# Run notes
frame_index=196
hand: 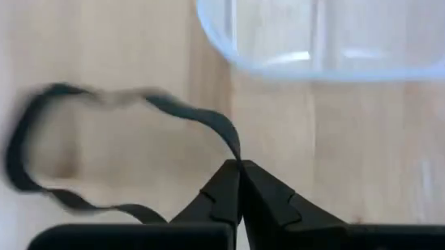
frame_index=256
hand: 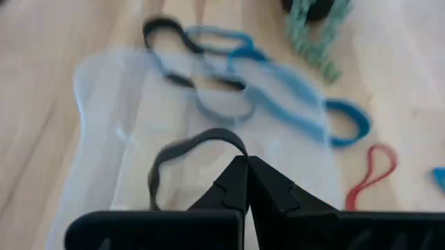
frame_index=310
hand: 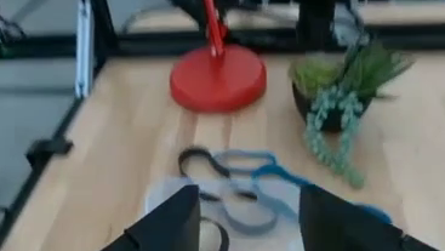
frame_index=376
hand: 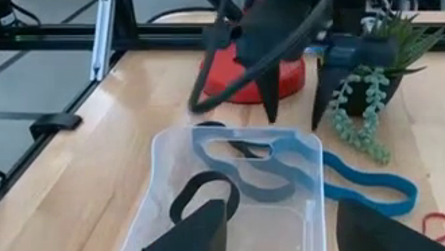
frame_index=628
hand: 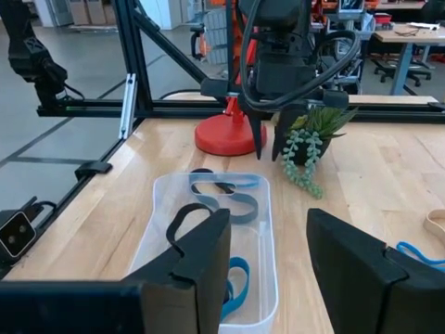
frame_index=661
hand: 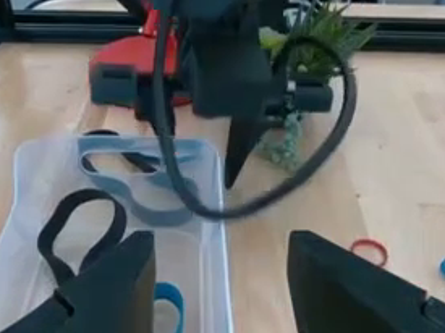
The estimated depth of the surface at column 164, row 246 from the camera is 38.9 cm.
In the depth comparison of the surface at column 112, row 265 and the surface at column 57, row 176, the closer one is the surface at column 112, row 265.
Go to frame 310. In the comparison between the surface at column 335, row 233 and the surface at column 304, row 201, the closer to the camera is the surface at column 335, row 233.
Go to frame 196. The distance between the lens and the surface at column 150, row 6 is 15.7 cm.
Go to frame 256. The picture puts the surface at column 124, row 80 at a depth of 21.3 cm.
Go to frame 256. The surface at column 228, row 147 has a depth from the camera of 19.7 cm.
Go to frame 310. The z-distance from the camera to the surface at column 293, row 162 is 46.9 cm.
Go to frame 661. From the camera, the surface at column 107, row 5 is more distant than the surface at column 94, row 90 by 41.0 cm.
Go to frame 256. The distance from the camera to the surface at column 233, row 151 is 19.5 cm.
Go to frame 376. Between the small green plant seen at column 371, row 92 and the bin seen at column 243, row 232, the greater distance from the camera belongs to the small green plant.
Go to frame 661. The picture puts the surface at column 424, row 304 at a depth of 7.5 cm.
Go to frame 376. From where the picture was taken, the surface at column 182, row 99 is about 58.3 cm away.
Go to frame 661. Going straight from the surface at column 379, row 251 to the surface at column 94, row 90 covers 23.8 cm.
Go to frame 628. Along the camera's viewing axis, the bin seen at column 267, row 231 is 39.5 cm out.
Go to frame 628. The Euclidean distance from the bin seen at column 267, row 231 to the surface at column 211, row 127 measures 28.1 cm.
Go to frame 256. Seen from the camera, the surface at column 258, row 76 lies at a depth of 23.5 cm.
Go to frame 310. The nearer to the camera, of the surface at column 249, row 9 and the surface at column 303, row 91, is the surface at column 303, row 91.
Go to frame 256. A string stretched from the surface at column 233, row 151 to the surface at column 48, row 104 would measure 16.5 cm.
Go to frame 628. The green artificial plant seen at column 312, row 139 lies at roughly 47.4 cm from the camera.
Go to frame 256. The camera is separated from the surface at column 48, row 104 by 19.3 cm.
